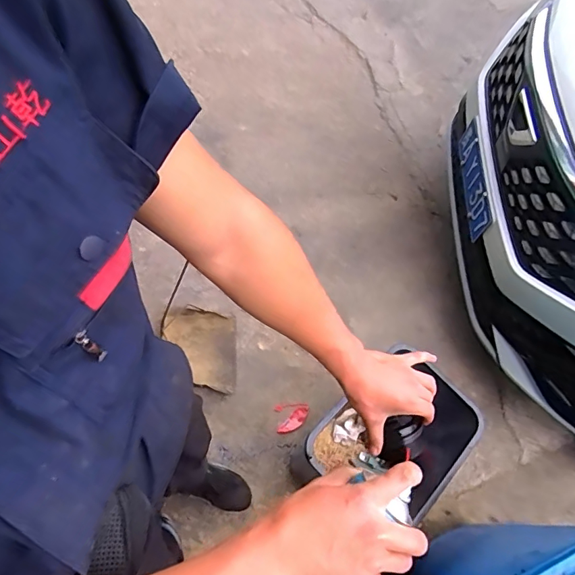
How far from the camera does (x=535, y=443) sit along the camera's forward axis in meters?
1.65

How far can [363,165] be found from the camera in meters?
2.12

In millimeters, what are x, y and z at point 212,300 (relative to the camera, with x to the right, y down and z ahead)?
(-274, 48, 1624)

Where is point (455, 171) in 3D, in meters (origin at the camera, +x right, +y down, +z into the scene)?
(0.635, -0.438, 1.688)

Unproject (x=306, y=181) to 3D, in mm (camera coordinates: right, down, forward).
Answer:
(87, -488, 2036)

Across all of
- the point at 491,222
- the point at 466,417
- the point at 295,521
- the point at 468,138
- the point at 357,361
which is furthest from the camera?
the point at 468,138

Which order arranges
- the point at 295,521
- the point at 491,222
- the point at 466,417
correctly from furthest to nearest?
the point at 491,222 > the point at 466,417 > the point at 295,521

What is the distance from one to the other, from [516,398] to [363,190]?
3.538 feet

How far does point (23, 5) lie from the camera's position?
0.657 ft

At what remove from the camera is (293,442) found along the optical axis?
147.8 cm

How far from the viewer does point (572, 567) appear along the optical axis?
757 millimetres

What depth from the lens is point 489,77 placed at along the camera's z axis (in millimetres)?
1606

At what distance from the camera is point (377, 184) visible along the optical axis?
2.10 m

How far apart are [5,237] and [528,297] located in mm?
1377

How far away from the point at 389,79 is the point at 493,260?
61.55 inches

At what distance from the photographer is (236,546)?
35.8 centimetres

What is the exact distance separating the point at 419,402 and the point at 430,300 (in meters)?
1.31

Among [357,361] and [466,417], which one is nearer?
[357,361]

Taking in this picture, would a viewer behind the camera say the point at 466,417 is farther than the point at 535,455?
No

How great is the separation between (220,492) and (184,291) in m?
0.71

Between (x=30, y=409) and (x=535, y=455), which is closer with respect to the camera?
(x=30, y=409)

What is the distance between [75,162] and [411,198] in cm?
201.5

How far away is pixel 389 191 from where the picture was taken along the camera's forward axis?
2.10 m
